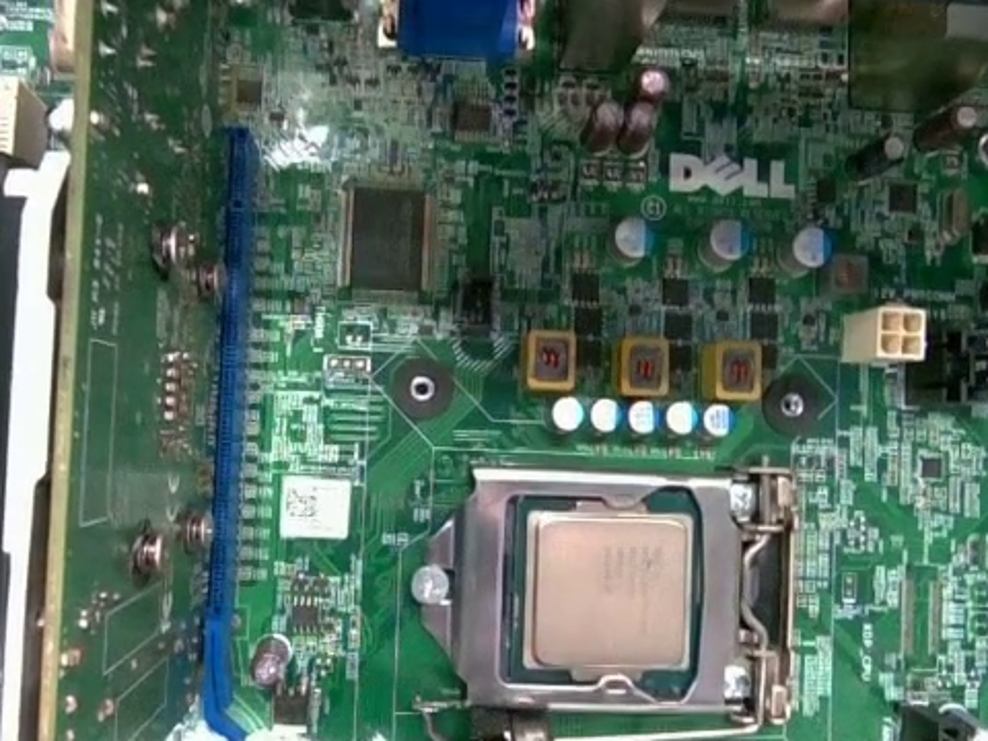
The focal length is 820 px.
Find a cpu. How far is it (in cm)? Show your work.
Location: (614, 595)
Endpoints: (527, 594), (690, 597)
Size in the image = √((690 − 527)² + (597 − 594)²) = 163 px
Physical size ≈ 3.2 cm
Depth = focal length × physical size / size in the image = 820 × 3.2 / 163 = 16.1 cm
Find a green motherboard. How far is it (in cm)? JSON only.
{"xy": [412, 499], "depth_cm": 15.9}
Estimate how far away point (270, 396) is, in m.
0.16
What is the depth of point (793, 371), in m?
0.17
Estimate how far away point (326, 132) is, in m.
0.16
